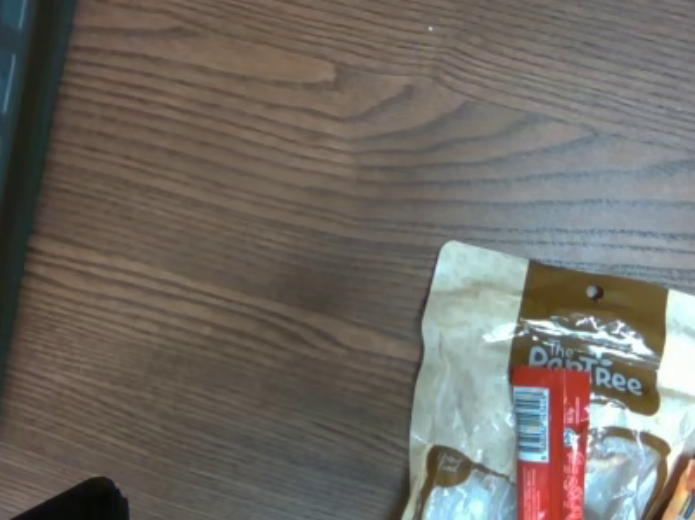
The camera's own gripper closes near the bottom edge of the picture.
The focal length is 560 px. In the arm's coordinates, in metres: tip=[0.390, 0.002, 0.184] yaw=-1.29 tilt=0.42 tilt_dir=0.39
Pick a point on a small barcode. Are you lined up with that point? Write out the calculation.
Small barcode: pixel (528, 396)
Spot straight below the gripper: (428, 366)
Gap right in the picture ~ 0.045 m
Gap up in the picture ~ -0.009 m
Picture right, in the arm's axes = (cos(yaw), sin(yaw)) = (cos(-1.29), sin(-1.29)) = (0.277, -0.961)
Picture up, in the arm's axes = (-sin(yaw), cos(yaw)) = (0.961, 0.277)
Move = gap right * picture right + gap up * picture up = 0.045 * (0.277, -0.961) + (-0.009) * (0.961, 0.277) = (0.004, -0.046) m
Target = tip + move = (0.390, 0.002) + (0.004, -0.046) = (0.394, -0.044) m
Distance to move = sqrt(0.004**2 + (-0.046)**2) = 0.046 m
Lined up (within 0.02 m)? 0.046 >= 0.02, so no
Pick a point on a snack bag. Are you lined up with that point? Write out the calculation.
Snack bag: pixel (521, 311)
Spot straight below the gripper: (428, 366)
Gap right in the picture ~ 0.044 m
Gap up in the picture ~ 0.028 m
Picture right, in the arm's axes = (cos(yaw), sin(yaw)) = (cos(-1.29), sin(-1.29)) = (0.277, -0.961)
Picture up, in the arm's axes = (-sin(yaw), cos(yaw)) = (0.961, 0.277)
Move = gap right * picture right + gap up * picture up = 0.044 * (0.277, -0.961) + 0.028 * (0.961, 0.277) = (0.039, -0.035) m
Target = tip + move = (0.390, 0.002) + (0.039, -0.035) = (0.429, -0.033) m
Distance to move = sqrt(0.039**2 + (-0.035)**2) = 0.052 m
Lined up (within 0.02 m)? 0.052 >= 0.02, so no
